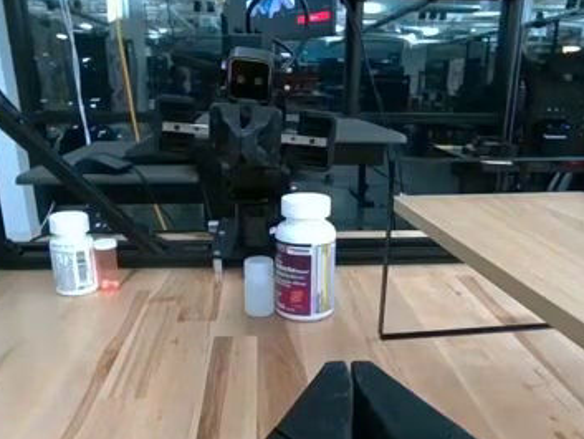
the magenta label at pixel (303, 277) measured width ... 0.06 metres
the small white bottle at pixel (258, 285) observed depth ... 0.59 metres
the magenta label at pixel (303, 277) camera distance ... 0.57 metres
